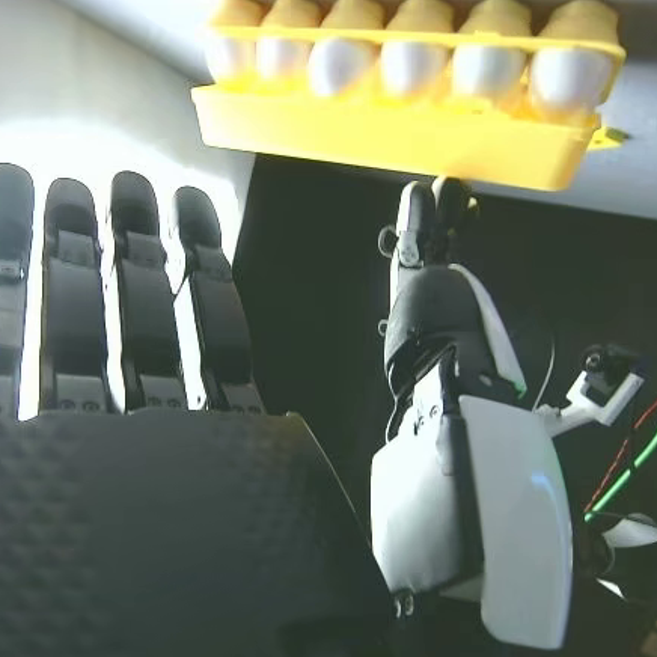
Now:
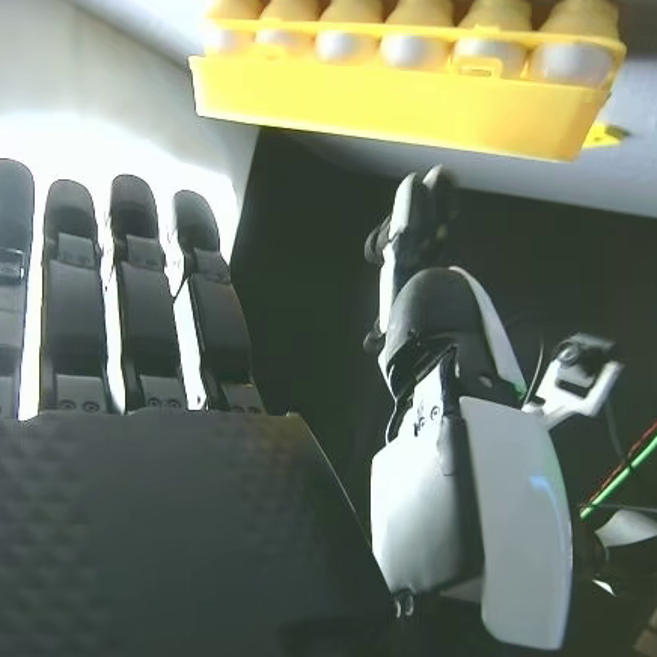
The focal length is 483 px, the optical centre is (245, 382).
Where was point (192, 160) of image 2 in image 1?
[193, 165]
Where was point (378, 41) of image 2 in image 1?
[378, 49]
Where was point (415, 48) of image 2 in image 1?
[415, 54]
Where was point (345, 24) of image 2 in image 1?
[345, 31]
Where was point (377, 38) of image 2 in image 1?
[377, 45]
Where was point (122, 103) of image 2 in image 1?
[124, 108]
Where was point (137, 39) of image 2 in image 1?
[139, 45]
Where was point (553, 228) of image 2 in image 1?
[555, 231]
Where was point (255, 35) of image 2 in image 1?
[256, 44]
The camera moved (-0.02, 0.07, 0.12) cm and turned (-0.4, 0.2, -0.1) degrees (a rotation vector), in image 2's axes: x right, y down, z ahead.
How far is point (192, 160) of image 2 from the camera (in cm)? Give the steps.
Same point in image 1: (193, 165)
Lens distortion: small
Without the rotation = (193, 165) rotated by (0.4, -0.2, 0.1) degrees = (192, 161)
Disparity in y = 161 - 160 = 1 px, too small to triangulate
Depth ~ 55.6 cm
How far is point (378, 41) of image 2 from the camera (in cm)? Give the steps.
Same point in image 1: (378, 49)
Lens distortion: too large to triangulate
Depth ~ 28.4 cm
